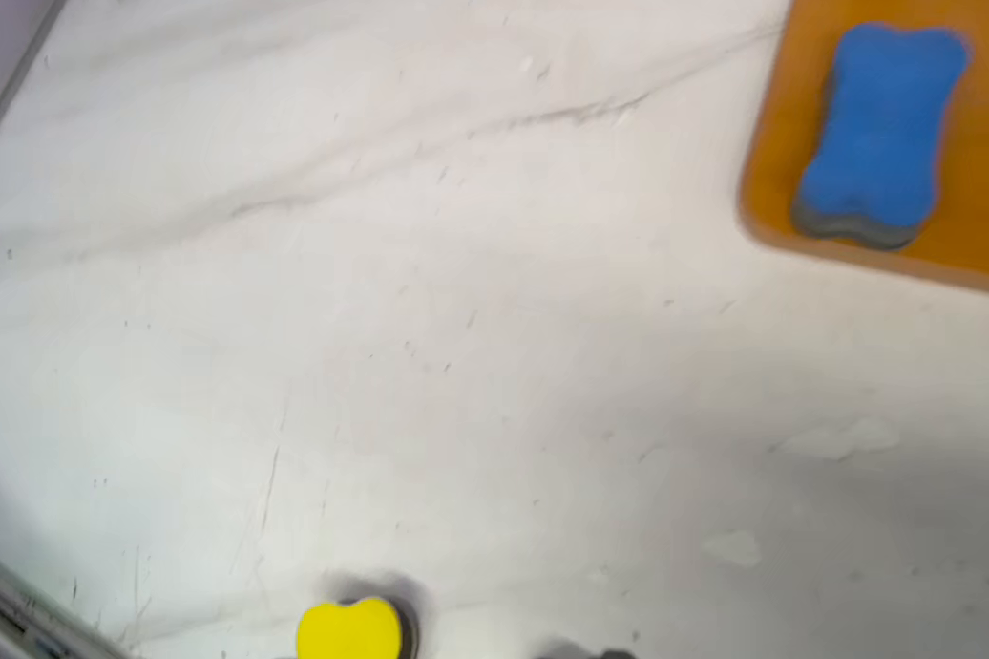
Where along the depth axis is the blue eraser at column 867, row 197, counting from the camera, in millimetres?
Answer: About 202 mm.
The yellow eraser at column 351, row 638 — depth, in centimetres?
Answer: Approximately 22.4 cm.
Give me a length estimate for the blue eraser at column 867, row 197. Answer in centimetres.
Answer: 6.8 cm or so.
